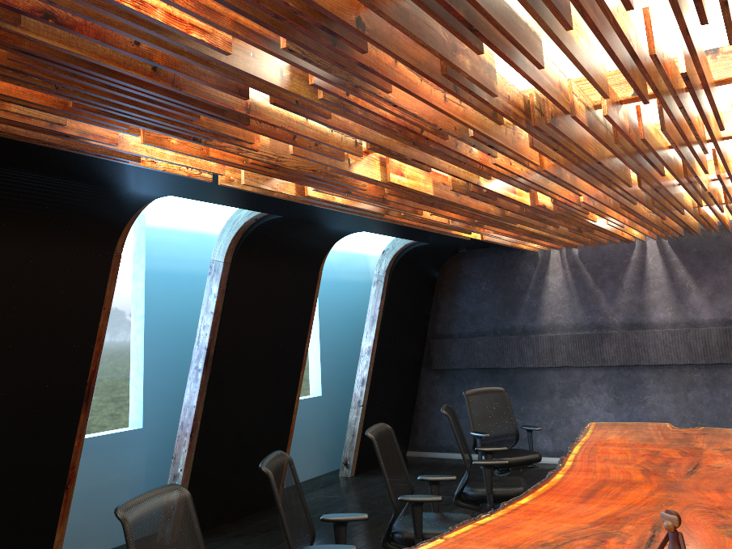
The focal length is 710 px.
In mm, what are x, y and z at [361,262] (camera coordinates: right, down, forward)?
(-67, -206, 11740)

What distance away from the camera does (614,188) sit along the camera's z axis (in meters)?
5.62

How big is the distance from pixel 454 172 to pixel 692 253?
598cm

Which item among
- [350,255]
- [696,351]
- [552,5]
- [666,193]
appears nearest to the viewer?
[552,5]

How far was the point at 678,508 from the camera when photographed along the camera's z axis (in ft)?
14.2

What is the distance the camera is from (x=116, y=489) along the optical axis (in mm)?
7273

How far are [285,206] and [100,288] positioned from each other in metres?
1.68

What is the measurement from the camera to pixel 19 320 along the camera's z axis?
17.3ft

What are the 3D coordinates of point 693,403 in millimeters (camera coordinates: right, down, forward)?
(4189, 1630, 9437)

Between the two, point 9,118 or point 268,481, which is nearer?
point 9,118

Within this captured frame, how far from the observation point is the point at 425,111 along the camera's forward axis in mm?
3453

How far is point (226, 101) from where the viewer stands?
10.2 ft

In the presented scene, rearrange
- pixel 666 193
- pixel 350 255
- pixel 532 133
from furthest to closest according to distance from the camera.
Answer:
1. pixel 350 255
2. pixel 666 193
3. pixel 532 133

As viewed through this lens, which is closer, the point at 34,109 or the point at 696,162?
the point at 34,109

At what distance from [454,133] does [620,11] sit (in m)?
1.34

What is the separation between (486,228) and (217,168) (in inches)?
154

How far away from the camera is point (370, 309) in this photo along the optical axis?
9997mm

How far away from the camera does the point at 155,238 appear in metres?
7.87

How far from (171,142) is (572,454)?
4.31 m

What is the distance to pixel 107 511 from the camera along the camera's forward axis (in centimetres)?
717

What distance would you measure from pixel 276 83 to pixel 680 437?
18.3 ft

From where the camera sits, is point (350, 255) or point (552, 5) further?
point (350, 255)

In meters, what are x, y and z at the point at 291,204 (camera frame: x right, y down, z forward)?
(-0.66, -0.61, 6.24)
